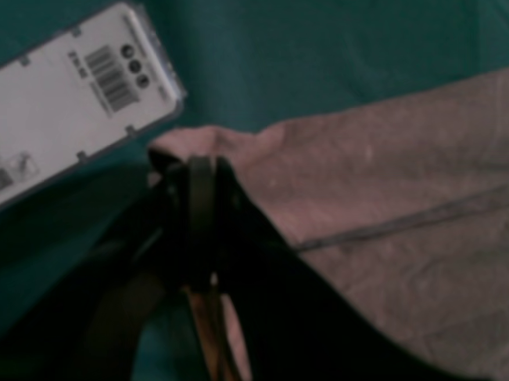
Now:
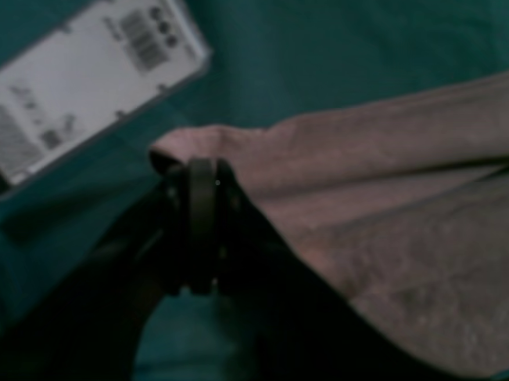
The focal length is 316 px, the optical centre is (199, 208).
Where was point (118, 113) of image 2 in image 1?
[80, 155]
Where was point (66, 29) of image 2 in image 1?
[25, 60]
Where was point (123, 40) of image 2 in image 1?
[89, 77]
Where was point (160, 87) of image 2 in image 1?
[128, 128]
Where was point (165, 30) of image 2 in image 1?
[136, 69]
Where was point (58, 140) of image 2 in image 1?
[8, 181]
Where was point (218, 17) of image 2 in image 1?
[195, 58]
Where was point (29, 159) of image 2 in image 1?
out of view
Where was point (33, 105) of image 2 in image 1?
out of view
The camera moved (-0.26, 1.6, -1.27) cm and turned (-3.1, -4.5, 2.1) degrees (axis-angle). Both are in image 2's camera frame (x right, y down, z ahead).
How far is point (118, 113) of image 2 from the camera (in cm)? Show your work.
In image 1: (80, 155)
Lens distortion: small
With the camera's turn undone = (80, 155) rotated by (3.1, 4.5, -2.1) degrees = (104, 143)
Disparity in y = 143 - 113 = 30 px
Pixels from centre = 143 - 208 = -65 px
Depth = (focal length * move down - pixels from centre * move ahead) / disparity = (316 * 1.6 - (-65) * (-1.27)) / 30 = (505.6 - 82.55) / 30 = 423.05 / 30 = 14.1 cm
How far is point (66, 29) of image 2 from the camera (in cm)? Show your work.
In image 1: (25, 60)
Lens distortion: small
With the camera's turn undone = (25, 60) rotated by (3.1, 4.5, -2.1) degrees = (47, 51)
Disparity in y = 51 - 29 = 22 px
Pixels from centre = 51 - 208 = -157 px
Depth = (focal length * move down - pixels from centre * move ahead) / disparity = (316 * 1.6 - (-157) * (-1.27)) / 22 = (505.6 - 199.39) / 22 = 306.21 / 22 = 13.9 cm
